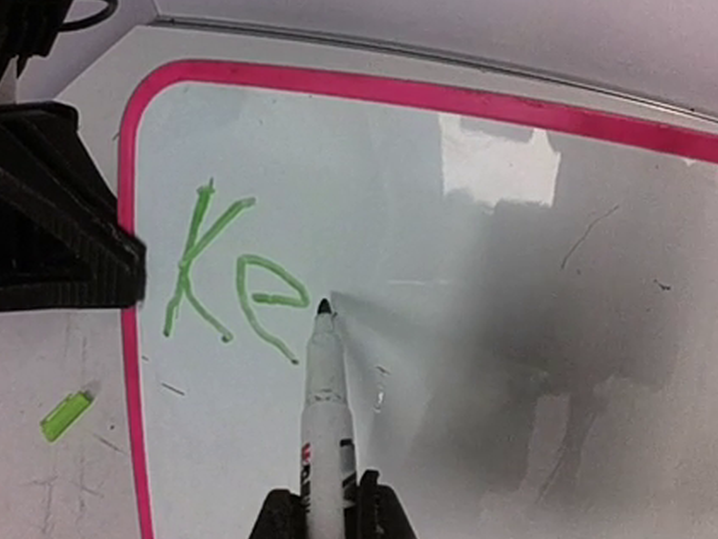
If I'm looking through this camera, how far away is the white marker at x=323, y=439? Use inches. 4.2 inches.
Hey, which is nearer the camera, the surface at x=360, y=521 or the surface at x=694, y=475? The surface at x=360, y=521.
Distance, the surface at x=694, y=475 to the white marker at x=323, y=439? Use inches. 3.9 inches.
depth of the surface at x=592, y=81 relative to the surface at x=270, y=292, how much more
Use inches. 14.7 inches.
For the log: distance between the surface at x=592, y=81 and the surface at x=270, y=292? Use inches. 19.3 inches.
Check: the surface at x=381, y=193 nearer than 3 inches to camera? No.
